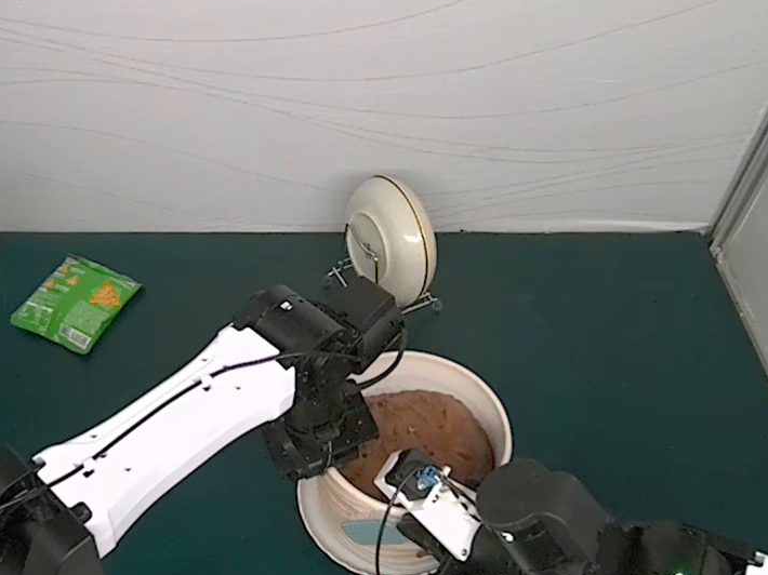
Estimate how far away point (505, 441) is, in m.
0.81
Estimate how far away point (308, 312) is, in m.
0.61
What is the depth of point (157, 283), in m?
1.16
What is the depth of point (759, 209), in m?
1.20
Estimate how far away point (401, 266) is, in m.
1.01
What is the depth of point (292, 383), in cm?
56.8
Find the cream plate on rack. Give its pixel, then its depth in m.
(388, 233), 1.011 m
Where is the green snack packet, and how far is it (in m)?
(78, 301), 1.120 m
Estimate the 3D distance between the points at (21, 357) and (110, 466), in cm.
67.4
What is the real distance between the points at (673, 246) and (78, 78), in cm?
93.3
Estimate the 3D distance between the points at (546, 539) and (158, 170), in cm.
83.9
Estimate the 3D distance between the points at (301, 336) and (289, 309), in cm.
2.6
